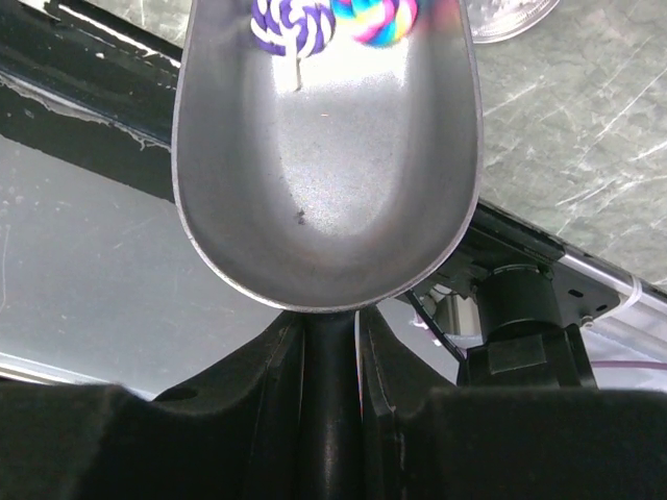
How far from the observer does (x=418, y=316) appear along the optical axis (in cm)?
44.7

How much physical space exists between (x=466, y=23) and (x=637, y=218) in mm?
291

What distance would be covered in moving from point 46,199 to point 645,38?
0.433 m

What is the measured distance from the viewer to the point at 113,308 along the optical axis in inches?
19.10

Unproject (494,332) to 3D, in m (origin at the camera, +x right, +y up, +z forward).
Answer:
(0.120, -0.062, 0.333)

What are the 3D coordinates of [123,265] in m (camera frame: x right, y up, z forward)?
(-0.195, -0.014, 0.428)

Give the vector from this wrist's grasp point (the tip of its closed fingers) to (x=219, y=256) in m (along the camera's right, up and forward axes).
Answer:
(-0.031, 0.016, -0.026)

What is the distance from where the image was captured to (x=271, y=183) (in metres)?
0.148

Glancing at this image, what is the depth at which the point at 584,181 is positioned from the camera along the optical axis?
1.025 feet

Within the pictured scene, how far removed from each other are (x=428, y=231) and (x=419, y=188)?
0.65 inches

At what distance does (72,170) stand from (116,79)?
0.094 meters

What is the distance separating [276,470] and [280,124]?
0.106 metres

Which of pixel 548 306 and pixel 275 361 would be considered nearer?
pixel 275 361

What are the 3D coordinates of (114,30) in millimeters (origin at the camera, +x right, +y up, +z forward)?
(-129, 129, 269)

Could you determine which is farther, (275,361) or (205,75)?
(205,75)

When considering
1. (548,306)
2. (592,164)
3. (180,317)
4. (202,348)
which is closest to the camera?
(592,164)

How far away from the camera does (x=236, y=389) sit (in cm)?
7.4

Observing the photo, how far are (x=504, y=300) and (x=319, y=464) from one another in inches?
10.86

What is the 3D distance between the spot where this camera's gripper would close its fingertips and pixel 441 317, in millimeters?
299

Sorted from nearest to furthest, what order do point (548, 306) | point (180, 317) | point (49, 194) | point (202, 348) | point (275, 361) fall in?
1. point (275, 361)
2. point (548, 306)
3. point (49, 194)
4. point (180, 317)
5. point (202, 348)

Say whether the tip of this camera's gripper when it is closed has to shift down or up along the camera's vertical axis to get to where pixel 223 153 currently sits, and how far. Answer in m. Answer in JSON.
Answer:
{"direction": "up", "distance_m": 0.047}

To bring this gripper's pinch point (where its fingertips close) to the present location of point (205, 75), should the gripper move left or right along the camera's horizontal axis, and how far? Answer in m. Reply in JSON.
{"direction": "left", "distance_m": 0.037}

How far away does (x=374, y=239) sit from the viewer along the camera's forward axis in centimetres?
14.4

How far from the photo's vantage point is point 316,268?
0.461 feet

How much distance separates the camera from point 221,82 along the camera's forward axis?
5.42 inches

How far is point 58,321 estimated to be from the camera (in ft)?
1.688

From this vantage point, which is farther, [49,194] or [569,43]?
[49,194]
